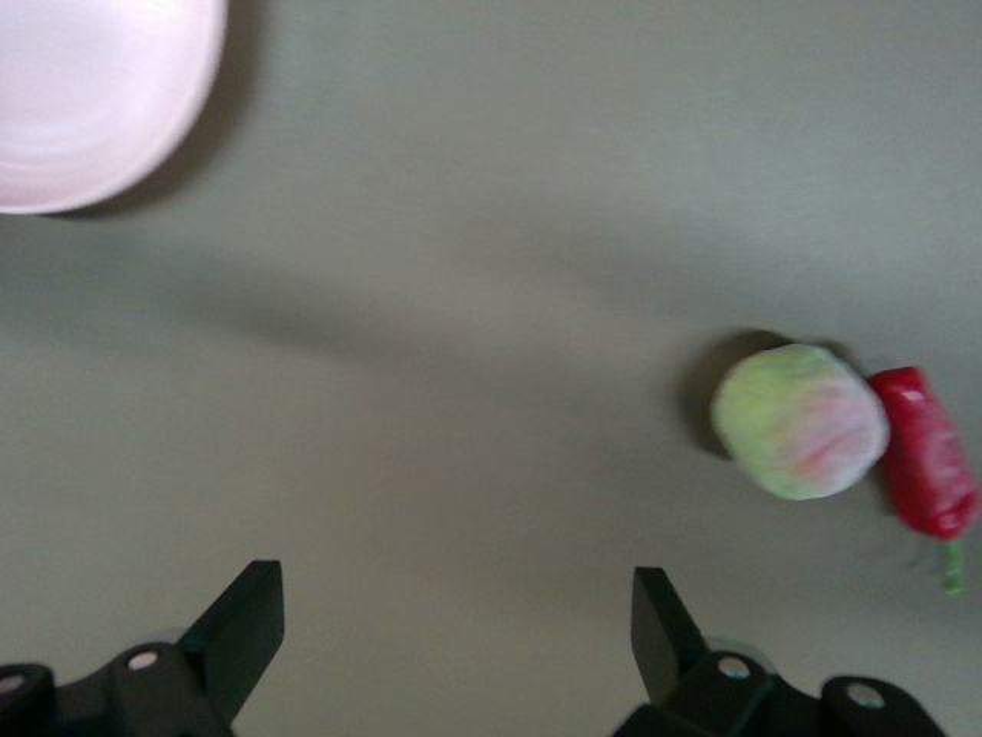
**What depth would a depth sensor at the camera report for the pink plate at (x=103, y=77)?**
Around 25.3 centimetres.

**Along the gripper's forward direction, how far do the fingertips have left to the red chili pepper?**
Around 16.2 centimetres.

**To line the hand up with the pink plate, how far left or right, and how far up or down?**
Left by 15.8 centimetres; up by 18.1 centimetres.

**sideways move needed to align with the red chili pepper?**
Right by 25.0 centimetres.

